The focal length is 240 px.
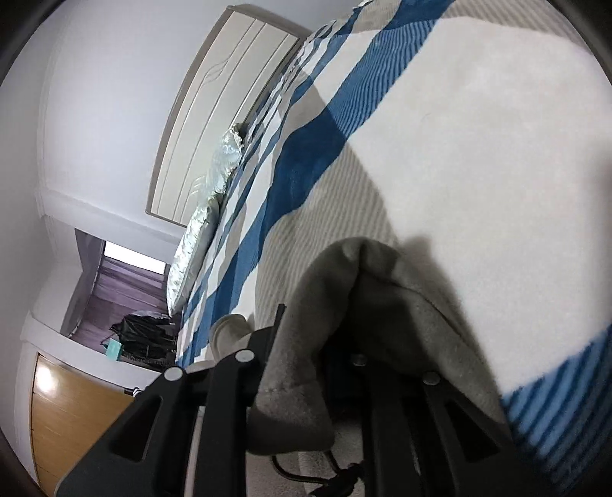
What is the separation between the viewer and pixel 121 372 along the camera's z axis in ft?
5.857

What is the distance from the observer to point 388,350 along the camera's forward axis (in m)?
0.084

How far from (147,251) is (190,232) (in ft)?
4.799

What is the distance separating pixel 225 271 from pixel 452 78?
0.487 m

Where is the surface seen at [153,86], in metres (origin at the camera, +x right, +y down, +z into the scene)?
(-1.042, -1.153, 1.029)

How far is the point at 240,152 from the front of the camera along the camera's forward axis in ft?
3.752

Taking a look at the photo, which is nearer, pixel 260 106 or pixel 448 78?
pixel 448 78

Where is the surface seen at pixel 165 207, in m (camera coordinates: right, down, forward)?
(-1.194, -0.410, 1.708)

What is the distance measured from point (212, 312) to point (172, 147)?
1478 millimetres

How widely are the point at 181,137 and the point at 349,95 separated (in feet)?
5.256

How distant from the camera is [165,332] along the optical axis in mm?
2503

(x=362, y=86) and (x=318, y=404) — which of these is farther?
(x=362, y=86)

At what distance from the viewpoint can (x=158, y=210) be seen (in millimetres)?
1722

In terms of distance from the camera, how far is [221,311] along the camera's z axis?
39.6 centimetres

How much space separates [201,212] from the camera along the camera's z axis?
104.6 cm

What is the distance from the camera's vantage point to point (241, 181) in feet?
2.626

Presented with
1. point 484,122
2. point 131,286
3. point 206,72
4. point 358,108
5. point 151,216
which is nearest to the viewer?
point 484,122
